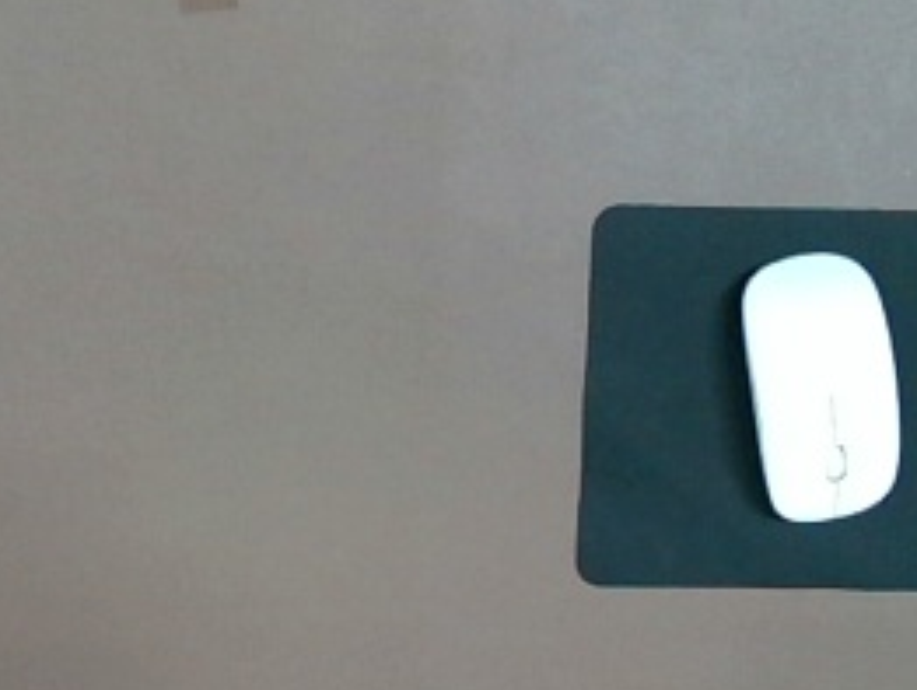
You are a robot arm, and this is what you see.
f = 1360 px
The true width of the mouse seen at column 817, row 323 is 6 centimeters.
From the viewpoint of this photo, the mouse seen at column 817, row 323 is 55 centimeters away.
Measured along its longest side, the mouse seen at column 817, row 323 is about 11 centimeters.
